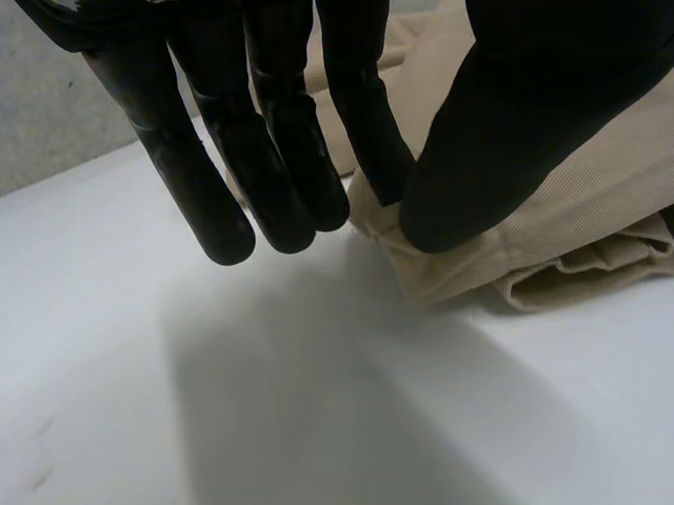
How much is the distance from the point at column 336, row 343 to the point at column 25, row 109, in centimeters?
64
How much is the distance from the point at column 156, row 397 to the point at column 52, row 86, in centimeters?
60
How much is the distance from the point at column 241, row 371 to the point at column 75, row 305, in centimeters?
13
distance from camera to the point at column 336, row 343, in centimeters?
15
Find the depth of the point at column 52, row 86. I need it in centimeters.
56
Does the point at column 317, row 422 appear closer to the camera than the point at column 75, row 305 in this picture? Reply YES or NO.
YES
Which is further into the scene, the point at column 25, row 109 or the point at column 241, row 371?
point at column 25, row 109
